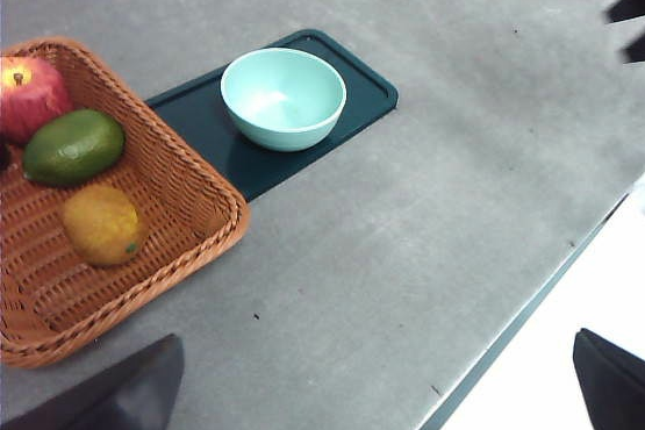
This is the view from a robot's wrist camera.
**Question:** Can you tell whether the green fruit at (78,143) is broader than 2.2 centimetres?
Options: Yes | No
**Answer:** Yes

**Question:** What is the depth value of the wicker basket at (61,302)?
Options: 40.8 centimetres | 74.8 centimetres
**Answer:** 40.8 centimetres

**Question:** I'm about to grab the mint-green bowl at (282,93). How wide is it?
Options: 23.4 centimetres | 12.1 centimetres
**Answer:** 12.1 centimetres

